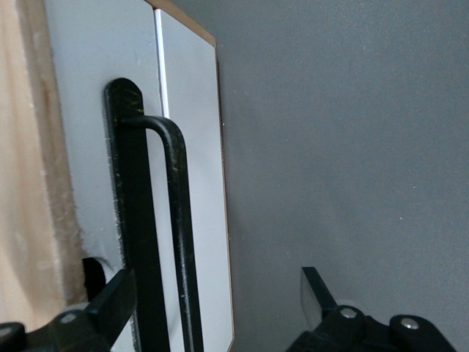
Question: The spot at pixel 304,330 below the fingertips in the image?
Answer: Yes.

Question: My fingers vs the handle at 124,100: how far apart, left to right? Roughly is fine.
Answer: Approximately 5cm to the left.

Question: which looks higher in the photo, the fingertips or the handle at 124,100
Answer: The handle at 124,100 is higher in the photo.

